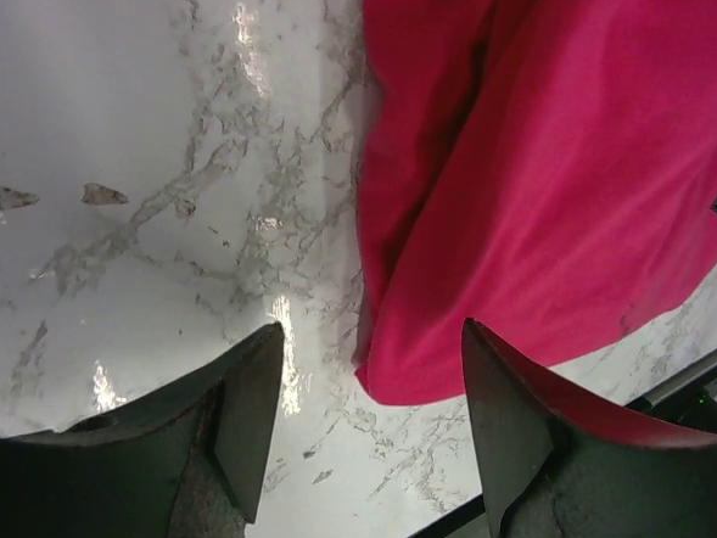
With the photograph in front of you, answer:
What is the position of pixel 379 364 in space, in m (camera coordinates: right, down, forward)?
(0.008, 0.035, 0.173)

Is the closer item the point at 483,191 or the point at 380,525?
the point at 483,191

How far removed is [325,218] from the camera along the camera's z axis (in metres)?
0.147

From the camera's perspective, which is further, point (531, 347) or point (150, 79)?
point (531, 347)

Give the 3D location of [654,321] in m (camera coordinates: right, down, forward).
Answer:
(0.223, 0.040, 0.349)

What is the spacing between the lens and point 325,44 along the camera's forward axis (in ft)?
0.385

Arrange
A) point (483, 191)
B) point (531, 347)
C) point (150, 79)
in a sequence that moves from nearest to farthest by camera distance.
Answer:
1. point (150, 79)
2. point (483, 191)
3. point (531, 347)

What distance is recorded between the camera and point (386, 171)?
135 millimetres

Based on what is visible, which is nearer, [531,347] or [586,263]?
[586,263]

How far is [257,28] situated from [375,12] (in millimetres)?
29

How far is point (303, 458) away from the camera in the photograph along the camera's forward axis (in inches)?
8.48

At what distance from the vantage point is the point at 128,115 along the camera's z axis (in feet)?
0.345

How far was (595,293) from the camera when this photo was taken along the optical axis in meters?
0.178

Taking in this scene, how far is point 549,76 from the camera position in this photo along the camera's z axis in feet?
0.363

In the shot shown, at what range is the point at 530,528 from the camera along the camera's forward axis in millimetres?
84

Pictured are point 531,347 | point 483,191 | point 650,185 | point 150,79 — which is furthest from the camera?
point 531,347

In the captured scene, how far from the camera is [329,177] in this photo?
139 millimetres

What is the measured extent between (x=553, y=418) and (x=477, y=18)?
0.309 ft

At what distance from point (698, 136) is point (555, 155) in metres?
0.055

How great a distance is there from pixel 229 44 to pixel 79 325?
81 millimetres

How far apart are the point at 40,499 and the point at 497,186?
110mm

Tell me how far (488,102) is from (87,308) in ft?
0.383

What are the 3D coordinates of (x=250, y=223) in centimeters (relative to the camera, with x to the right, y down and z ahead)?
(-3.0, -1.3, 13.5)
